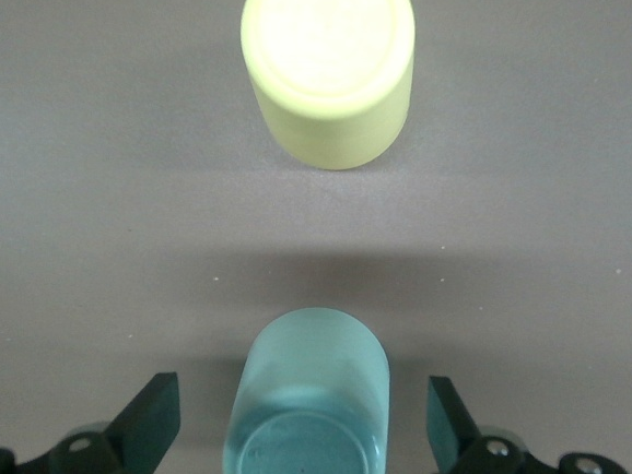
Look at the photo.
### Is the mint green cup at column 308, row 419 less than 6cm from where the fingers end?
Yes

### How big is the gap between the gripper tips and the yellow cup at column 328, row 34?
12.7cm

